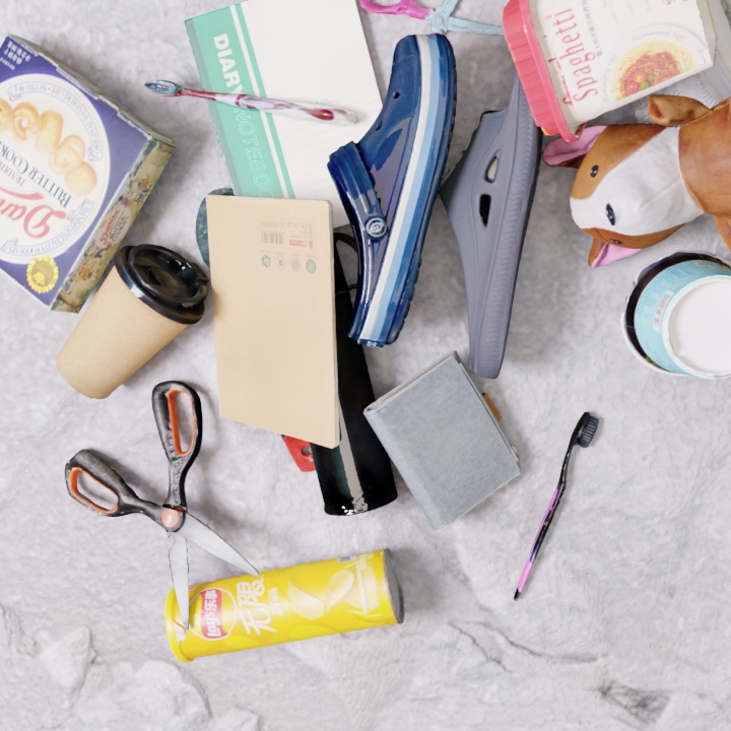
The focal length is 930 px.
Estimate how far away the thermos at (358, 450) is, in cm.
82.6
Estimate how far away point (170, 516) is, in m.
0.851
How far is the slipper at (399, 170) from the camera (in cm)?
76.3
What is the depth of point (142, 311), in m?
0.793
